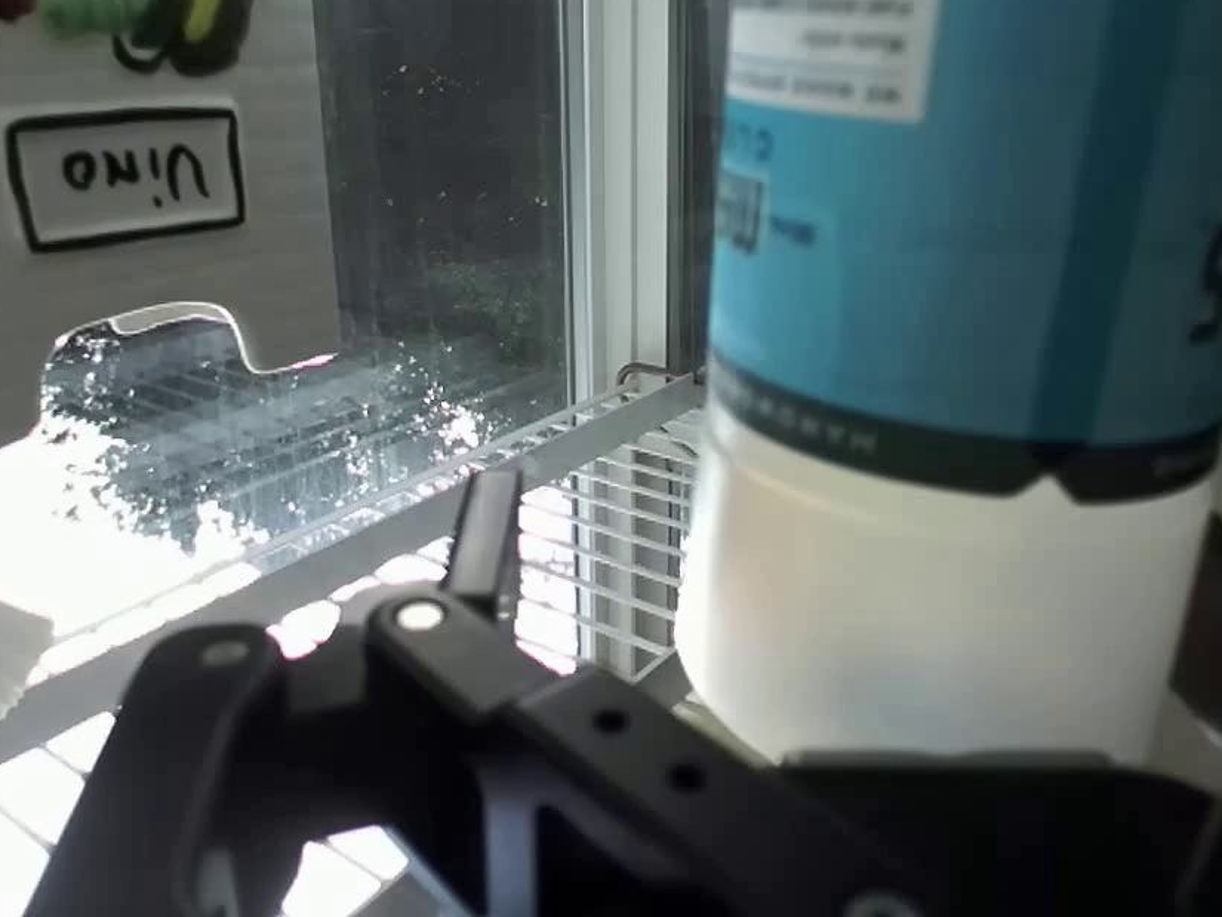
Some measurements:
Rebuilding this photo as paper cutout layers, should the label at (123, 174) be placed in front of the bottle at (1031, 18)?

No.

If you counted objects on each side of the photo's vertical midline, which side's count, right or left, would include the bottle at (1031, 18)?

Right.

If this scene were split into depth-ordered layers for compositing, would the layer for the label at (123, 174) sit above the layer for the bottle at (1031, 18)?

No.

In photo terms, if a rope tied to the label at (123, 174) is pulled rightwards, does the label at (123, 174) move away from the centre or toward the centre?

Toward the centre.

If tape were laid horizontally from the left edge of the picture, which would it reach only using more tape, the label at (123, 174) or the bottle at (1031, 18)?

The bottle.

